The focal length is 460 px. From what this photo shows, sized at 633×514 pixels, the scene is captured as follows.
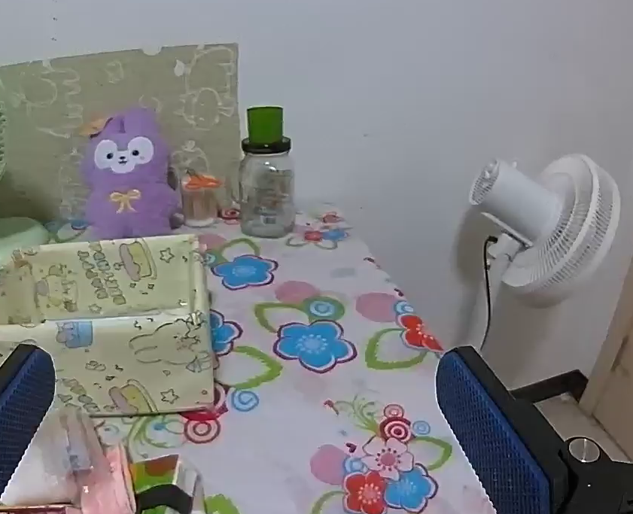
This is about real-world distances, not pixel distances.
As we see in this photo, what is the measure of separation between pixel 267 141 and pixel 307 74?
0.19m

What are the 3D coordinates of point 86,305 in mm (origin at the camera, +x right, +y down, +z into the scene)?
(-239, 55, 444)

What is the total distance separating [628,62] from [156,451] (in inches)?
48.83

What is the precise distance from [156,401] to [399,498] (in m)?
0.20

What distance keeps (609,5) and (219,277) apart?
3.459 feet

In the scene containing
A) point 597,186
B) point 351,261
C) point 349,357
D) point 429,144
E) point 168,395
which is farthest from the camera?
point 429,144

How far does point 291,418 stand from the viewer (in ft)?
1.21

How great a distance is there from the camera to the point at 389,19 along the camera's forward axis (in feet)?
2.40

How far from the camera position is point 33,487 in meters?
0.23

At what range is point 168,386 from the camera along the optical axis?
0.34 meters

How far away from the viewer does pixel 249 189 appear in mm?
669

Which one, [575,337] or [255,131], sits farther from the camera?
[575,337]

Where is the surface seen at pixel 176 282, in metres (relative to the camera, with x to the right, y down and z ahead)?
(-0.143, 0.028, 0.461)

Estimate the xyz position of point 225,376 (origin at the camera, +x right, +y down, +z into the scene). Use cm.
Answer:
(-8.1, 11.1, 41.1)

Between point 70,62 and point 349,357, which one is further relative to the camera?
point 70,62

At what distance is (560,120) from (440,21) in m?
0.38

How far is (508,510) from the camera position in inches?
3.01

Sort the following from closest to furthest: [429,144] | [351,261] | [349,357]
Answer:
[349,357]
[351,261]
[429,144]

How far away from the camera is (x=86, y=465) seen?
0.26 m

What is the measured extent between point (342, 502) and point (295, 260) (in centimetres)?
37.5

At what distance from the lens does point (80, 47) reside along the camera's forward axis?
2.050 ft

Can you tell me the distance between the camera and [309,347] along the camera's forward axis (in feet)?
1.50

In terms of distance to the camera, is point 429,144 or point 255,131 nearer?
point 255,131
